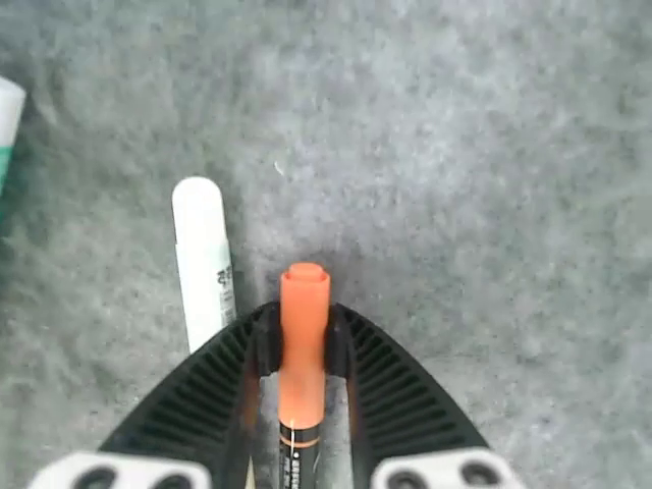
distance from camera to the point at (425,334)?
(A) 14 centimeters
(B) 19 centimeters
A

Say the depth of the point at (219,65).
(A) 4 centimeters
(B) 12 centimeters
(C) 7 centimeters
B

How far back from the lens is the point at (422,74)?
(A) 5 centimeters
(B) 8 centimeters
(C) 12 centimeters
C

Distance from the point at (357,217) to the point at (584,294)?
(A) 1 centimeter
(B) 4 centimeters
(C) 7 centimeters
(D) 2 centimeters
C

At what distance from the camera does the point at (86,164) appear?
(A) 8 centimeters
(B) 20 centimeters
(C) 12 centimeters
(D) 5 centimeters
C

what depth is the point at (584,294) at
(A) 20 centimeters
(B) 31 centimeters
(C) 13 centimeters
C

How far does the point at (357,217) lie from the point of view of this shot?
(A) 13 centimeters
(B) 6 centimeters
A

